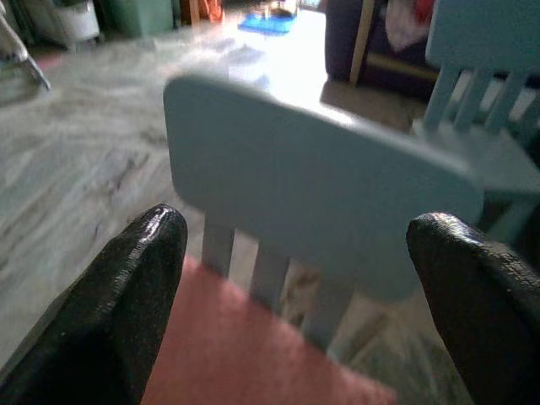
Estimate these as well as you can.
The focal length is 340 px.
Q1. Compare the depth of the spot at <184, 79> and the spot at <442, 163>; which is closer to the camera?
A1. spot at <442, 163>

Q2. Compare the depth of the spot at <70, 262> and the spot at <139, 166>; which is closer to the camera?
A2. spot at <70, 262>

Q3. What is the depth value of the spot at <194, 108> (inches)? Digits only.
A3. 15.6

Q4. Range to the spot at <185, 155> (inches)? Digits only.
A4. 17.2

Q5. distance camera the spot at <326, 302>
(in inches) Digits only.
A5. 16.8

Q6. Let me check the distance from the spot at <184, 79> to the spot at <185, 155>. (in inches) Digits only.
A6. 3.7

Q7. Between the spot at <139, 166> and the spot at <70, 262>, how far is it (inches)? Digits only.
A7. 17.0

